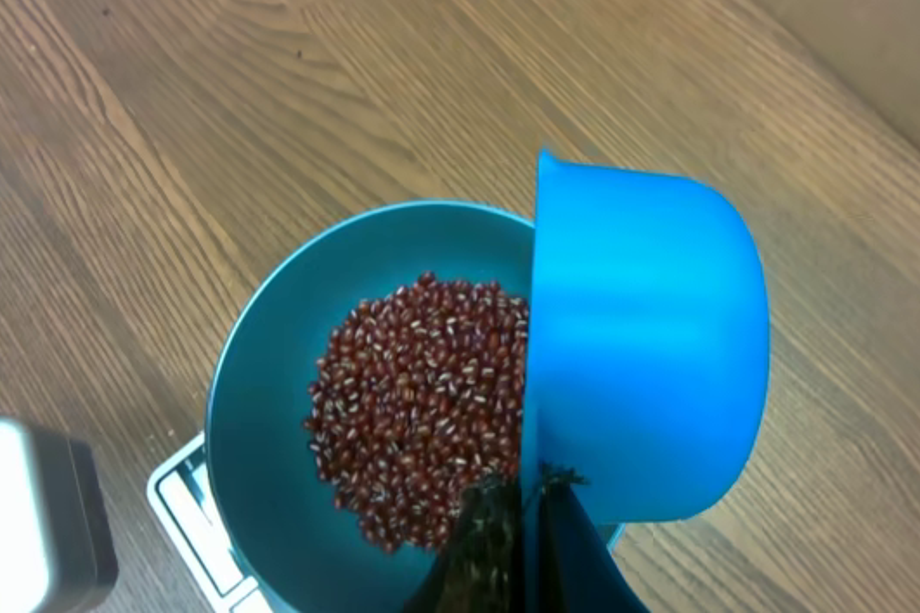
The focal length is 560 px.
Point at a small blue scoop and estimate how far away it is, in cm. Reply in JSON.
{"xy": [648, 354], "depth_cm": 10.0}
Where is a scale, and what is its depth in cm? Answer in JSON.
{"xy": [179, 489], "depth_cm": 28.5}
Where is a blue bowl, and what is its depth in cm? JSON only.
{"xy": [321, 570], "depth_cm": 22.1}
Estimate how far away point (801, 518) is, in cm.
30.2
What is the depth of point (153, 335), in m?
0.321
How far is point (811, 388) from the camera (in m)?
0.321
